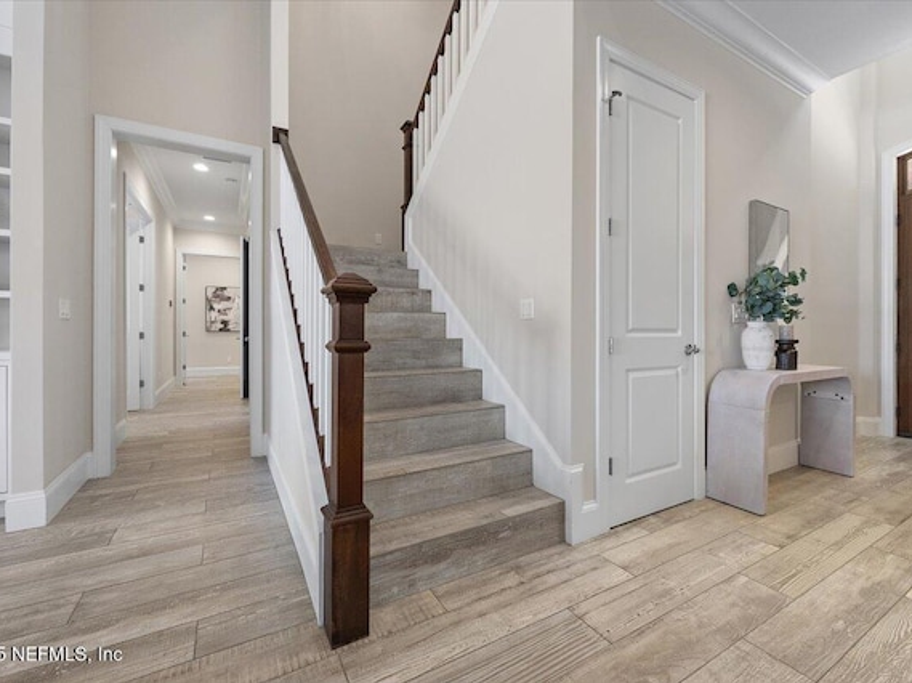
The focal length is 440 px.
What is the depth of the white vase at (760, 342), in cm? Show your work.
Endpoints: (757, 320), (757, 370)
Real size ≈ 30.8 cm
Apparent size = 370 - 320 = 50 px
Depth = focal length * real size / apparent size = 440 * 30.8 / 50 = 271.0 cm
